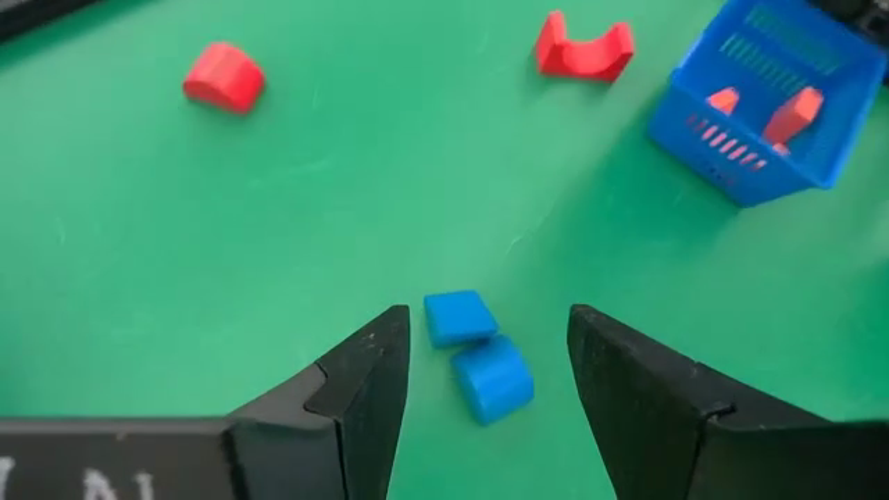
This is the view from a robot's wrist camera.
Along the approach vector, what's the offset from the TCP to the red block at (224, 82)?
Around 7 inches forward.

distance from fingertips to the small blue block at (495, 379)?
roughly 4 inches

To aim at the red block at (224, 82), where should the TCP go, across and up or down?
5 inches to the left and 2 inches up to line up with the red block at (224, 82).

